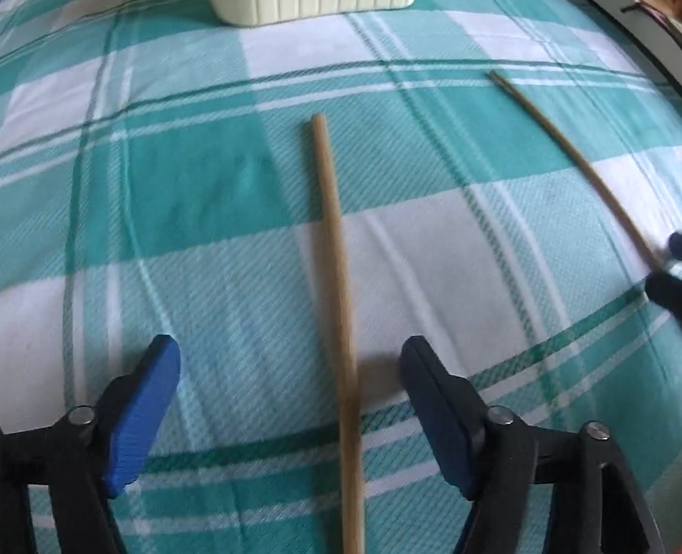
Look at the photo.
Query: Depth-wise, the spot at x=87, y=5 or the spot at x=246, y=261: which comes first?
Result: The spot at x=246, y=261 is nearer.
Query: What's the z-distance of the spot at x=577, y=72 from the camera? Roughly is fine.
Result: Roughly 0.23 m.
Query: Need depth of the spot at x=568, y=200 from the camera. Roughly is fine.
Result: It's roughly 0.17 m from the lens.
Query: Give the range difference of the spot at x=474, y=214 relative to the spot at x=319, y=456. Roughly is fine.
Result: It's 0.04 m deeper.
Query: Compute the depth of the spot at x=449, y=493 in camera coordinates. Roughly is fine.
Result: Close to 0.11 m.
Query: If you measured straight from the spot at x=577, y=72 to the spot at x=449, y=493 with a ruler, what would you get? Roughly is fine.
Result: It comes to 0.32 m.
